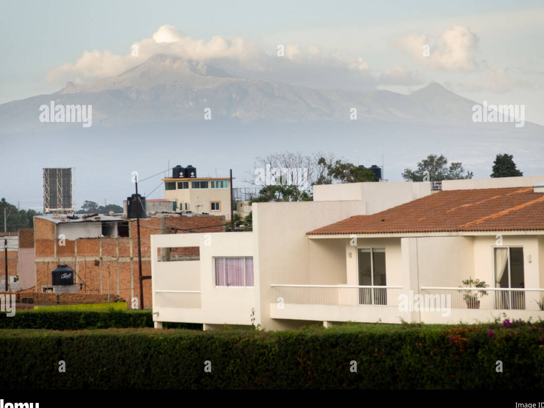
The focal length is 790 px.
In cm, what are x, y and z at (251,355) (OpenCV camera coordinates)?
(-56, 409, 2134)

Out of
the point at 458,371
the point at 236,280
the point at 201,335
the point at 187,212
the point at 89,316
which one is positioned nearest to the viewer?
the point at 458,371

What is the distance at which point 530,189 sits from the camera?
94.5ft

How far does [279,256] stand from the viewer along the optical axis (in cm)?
2655

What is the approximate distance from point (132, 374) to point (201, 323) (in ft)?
20.7

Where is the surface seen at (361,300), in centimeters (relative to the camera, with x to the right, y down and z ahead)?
(281, 304, 2492)

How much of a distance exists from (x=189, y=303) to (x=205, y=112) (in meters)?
15.7

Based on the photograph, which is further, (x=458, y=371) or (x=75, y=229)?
(x=75, y=229)

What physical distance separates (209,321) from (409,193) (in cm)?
943

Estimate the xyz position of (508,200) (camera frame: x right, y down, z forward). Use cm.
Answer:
(811, -11, 2708)

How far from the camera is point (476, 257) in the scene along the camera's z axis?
24.3 metres

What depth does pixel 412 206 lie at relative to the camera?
29364 mm

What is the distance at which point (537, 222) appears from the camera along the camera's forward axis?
75.3ft

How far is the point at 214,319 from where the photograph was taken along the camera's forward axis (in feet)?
92.8

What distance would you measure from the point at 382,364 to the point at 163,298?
13.0 metres

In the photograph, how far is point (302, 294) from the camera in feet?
85.2

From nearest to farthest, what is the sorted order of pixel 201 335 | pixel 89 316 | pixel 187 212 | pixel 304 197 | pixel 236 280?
pixel 201 335 → pixel 236 280 → pixel 89 316 → pixel 304 197 → pixel 187 212

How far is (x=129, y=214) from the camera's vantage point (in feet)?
209

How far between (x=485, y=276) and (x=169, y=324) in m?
13.0

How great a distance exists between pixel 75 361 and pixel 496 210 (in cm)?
1422

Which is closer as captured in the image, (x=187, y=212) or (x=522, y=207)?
(x=522, y=207)

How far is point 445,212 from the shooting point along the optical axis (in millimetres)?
27091

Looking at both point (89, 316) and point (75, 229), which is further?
point (75, 229)
